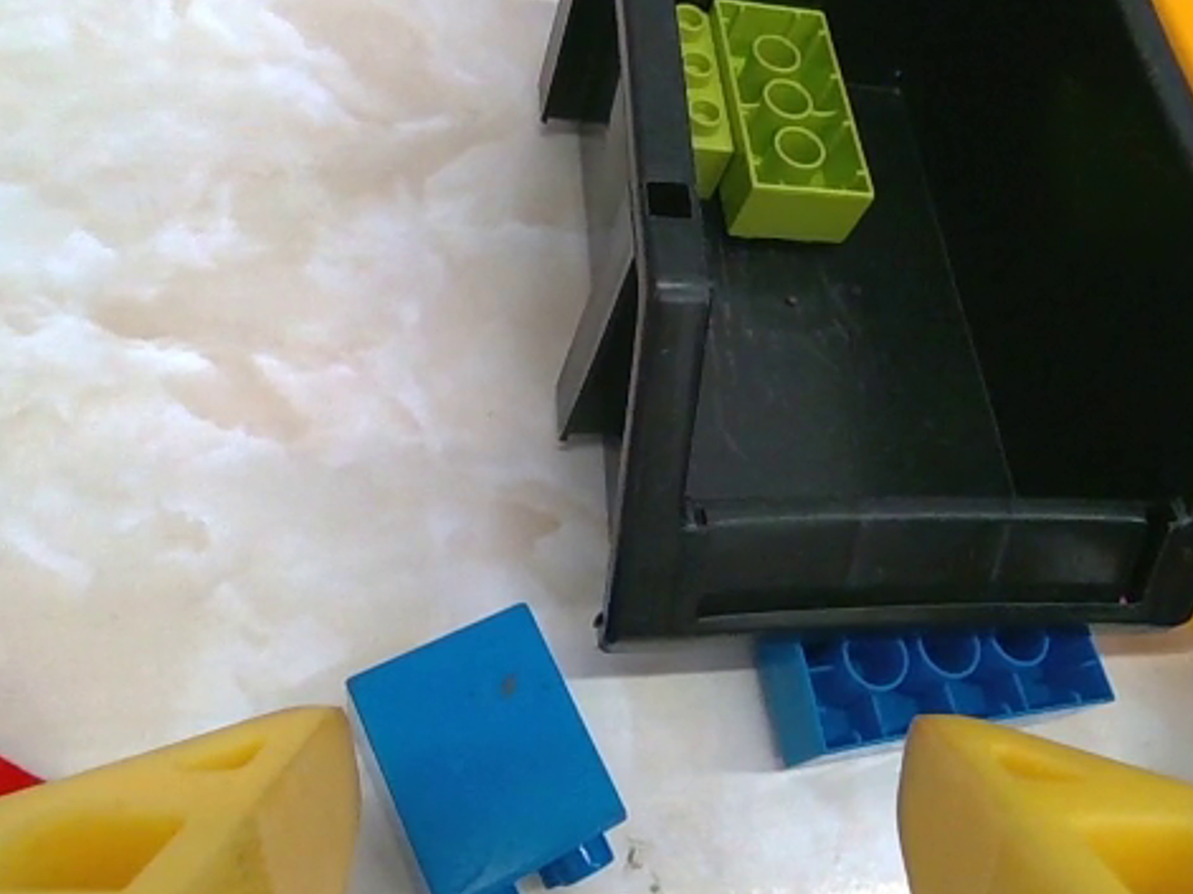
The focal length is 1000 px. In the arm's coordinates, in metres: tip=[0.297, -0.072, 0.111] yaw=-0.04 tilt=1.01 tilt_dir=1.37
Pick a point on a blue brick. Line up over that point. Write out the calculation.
Blue brick: at (500, 788)
Going straight down, the gripper lands at: (514, 844)
Error right in the image ≈ -0.003 m
Error up in the image ≈ 0.008 m
Image right, in the arm's axes = (cos(yaw), sin(yaw)) = (cos(-0.04), sin(-0.04)) = (0.999, -0.040)
Image up, in the arm's axes = (-sin(yaw), cos(yaw)) = (0.040, 0.999)
Move = error right × image right + error up × image up = -0.003 × (0.999, -0.040) + 0.008 × (0.040, 0.999) = (-0.003, 0.008) m
Goal = tip + move = (0.297, -0.072) + (-0.003, 0.008) = (0.294, -0.064) m
Distance to move = √((-0.003)² + 0.008²) = 0.009 m
Lined up before moving (within 0.02 m)? 0.009 < 0.02, so yes
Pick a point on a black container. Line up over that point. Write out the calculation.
Black container: at (989, 409)
Going straight down, the gripper lands at: (514, 844)
Error right in the image ≈ 0.116 m
Error up in the image ≈ 0.107 m
Image right, in the arm's axes = (cos(yaw), sin(yaw)) = (cos(-0.04), sin(-0.04)) = (0.999, -0.040)
Image up, in the arm's axes = (-sin(yaw), cos(yaw)) = (0.040, 0.999)
Move = error right × image right + error up × image up = 0.116 × (0.999, -0.040) + 0.107 × (0.040, 0.999) = (0.120, 0.102) m
Goal = tip + move = (0.297, -0.072) + (0.120, 0.102) = (0.417, 0.030) m
Distance to move = √(0.120² + 0.102²) = 0.157 m
Lined up before moving (within 0.02 m)? 0.157 ≥ 0.02, so no
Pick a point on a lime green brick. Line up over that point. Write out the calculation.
Lime green brick: at (799, 186)
Going straight down, the gripper lands at: (514, 844)
Error right in the image ≈ 0.061 m
Error up in the image ≈ 0.150 m
Image right, in the arm's axes = (cos(yaw), sin(yaw)) = (cos(-0.04), sin(-0.04)) = (0.999, -0.040)
Image up, in the arm's axes = (-sin(yaw), cos(yaw)) = (0.040, 0.999)
Move = error right × image right + error up × image up = 0.061 × (0.999, -0.040) + 0.150 × (0.040, 0.999) = (0.067, 0.147) m
Goal = tip + move = (0.297, -0.072) + (0.067, 0.147) = (0.364, 0.075) m
Distance to move = √(0.067² + 0.147²) = 0.162 m
Lined up before moving (within 0.02 m)? 0.162 ≥ 0.02, so no
